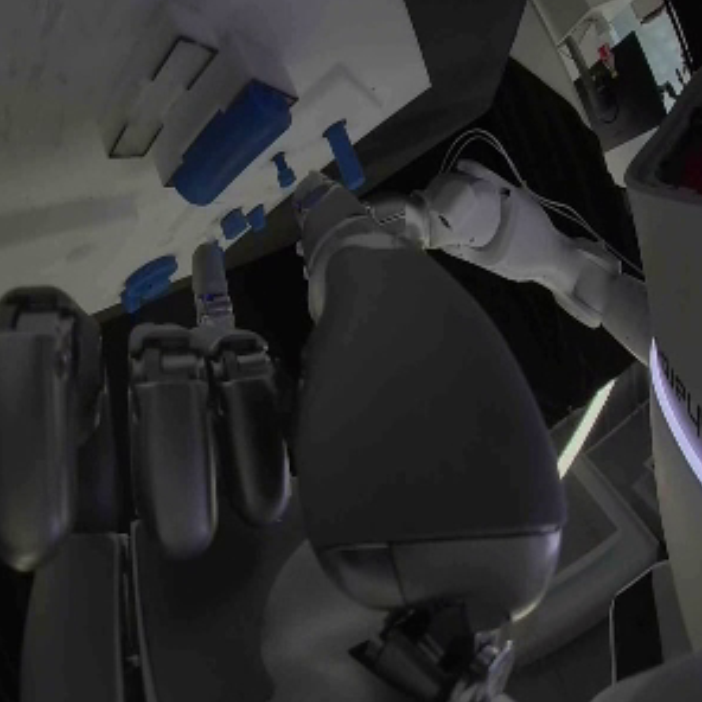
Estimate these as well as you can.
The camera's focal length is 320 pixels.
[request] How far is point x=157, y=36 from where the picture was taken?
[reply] 69 millimeters.
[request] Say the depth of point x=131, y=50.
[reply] 69 millimeters.
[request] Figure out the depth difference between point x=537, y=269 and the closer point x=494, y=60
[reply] 175 millimeters.
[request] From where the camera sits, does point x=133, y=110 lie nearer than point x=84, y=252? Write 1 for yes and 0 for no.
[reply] 1
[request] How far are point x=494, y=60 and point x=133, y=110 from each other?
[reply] 401 millimeters.
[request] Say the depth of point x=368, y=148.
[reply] 375 millimeters.
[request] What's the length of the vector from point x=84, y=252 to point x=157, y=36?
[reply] 125 millimeters.
